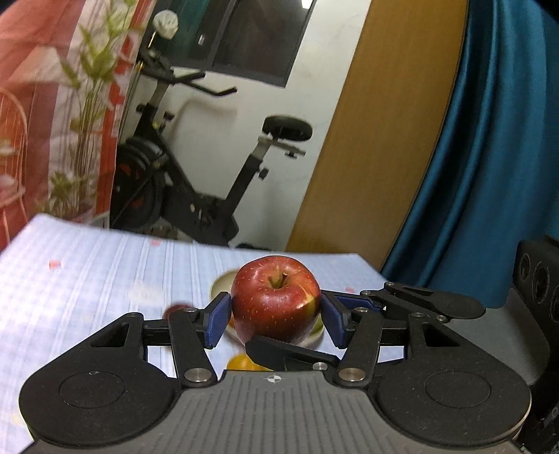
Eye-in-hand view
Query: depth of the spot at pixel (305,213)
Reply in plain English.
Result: Its depth is about 77.0 cm.
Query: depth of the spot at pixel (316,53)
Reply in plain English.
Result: Its depth is about 110.5 cm.
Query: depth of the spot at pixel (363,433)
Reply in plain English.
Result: Its depth is about 4.0 cm.
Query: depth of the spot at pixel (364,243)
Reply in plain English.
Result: Its depth is about 77.1 cm.
